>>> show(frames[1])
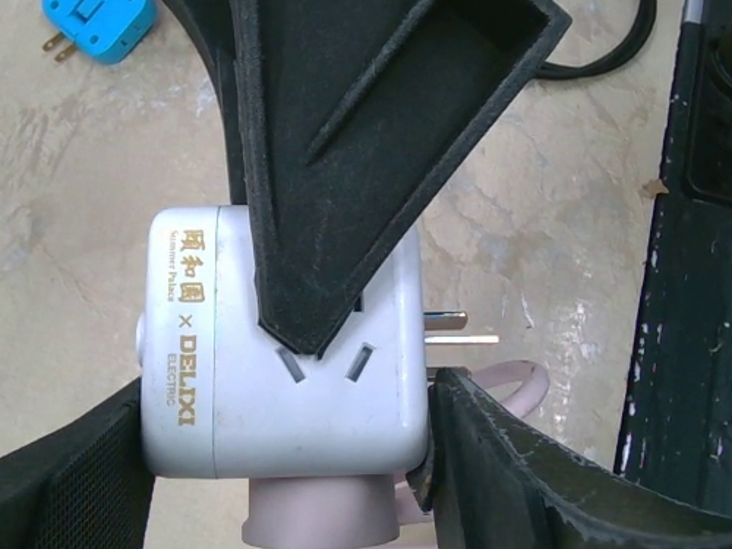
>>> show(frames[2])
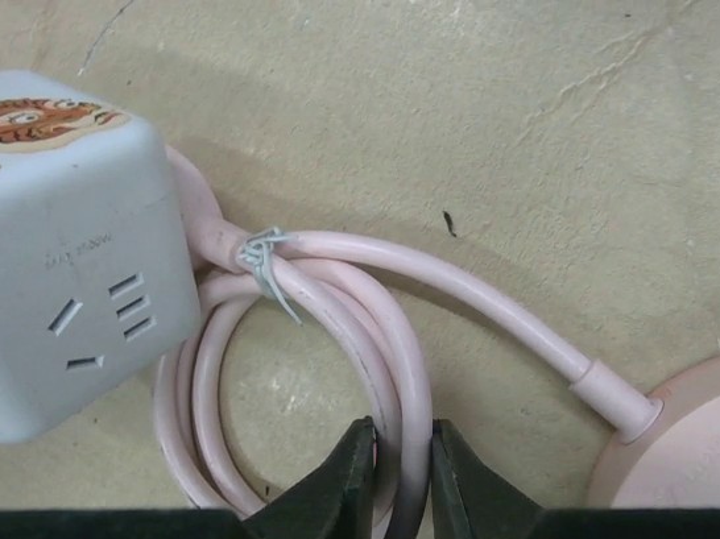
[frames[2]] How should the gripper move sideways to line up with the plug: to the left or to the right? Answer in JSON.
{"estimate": "left"}
